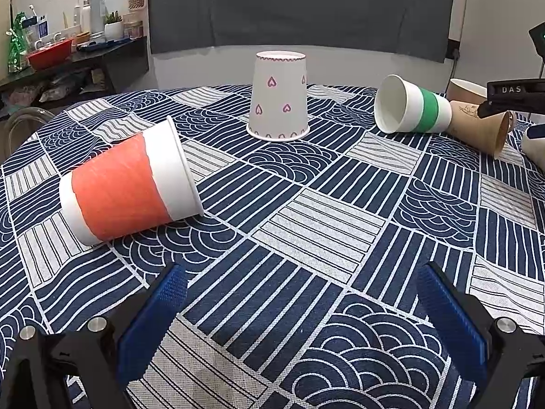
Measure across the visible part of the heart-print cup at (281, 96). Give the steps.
Real span ≈ 6.0 cm
Opposite edges: (251, 96), (307, 96)
Span in the image = 307 - 251 = 56 px
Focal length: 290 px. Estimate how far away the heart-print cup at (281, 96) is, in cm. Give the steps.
Depth = focal length × real span / span in the image = 290 × 6.0 / 56 = 31.1 cm
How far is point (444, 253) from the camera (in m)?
0.188
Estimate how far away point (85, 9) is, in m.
0.654
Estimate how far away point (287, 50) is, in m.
0.938
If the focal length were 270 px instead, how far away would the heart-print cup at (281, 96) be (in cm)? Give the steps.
Depth = focal length × real span / span in the image = 270 × 6.0 / 56 = 28.9 cm
